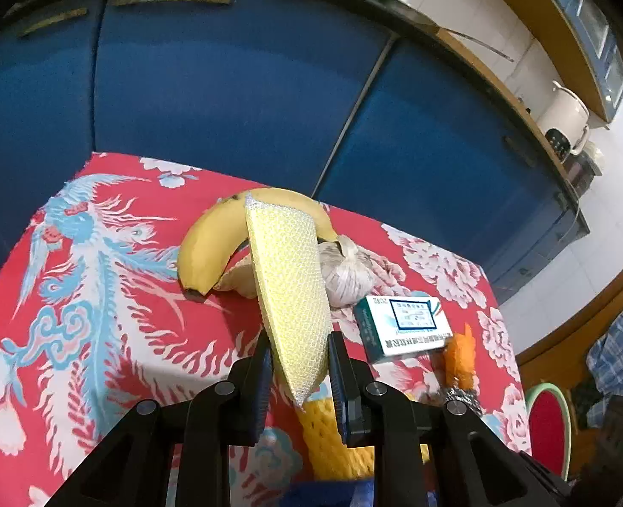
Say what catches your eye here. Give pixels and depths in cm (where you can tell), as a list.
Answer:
- pale foam net (290,294)
- banana (207,243): 16.2 cm

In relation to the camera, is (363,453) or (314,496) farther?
(363,453)

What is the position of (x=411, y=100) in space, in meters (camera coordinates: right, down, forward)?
(0.151, -0.232, 0.327)

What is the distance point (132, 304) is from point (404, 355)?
20.1cm

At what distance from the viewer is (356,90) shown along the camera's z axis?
1.026 ft

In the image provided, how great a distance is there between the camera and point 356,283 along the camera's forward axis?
188 mm

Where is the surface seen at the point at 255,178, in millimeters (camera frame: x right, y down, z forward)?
(-88, -120, 398)

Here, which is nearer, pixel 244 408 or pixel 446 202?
pixel 244 408

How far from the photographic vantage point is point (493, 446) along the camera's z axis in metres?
0.045

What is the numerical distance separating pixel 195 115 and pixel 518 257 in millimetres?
1054

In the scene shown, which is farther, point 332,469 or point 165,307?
point 165,307

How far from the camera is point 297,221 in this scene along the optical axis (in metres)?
0.115

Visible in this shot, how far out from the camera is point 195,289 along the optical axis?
0.153 metres

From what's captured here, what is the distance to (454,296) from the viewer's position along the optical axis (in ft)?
0.918

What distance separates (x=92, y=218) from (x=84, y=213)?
0.013 meters

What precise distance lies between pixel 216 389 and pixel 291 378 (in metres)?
0.034

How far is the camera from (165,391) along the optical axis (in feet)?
0.386

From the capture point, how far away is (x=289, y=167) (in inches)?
15.55
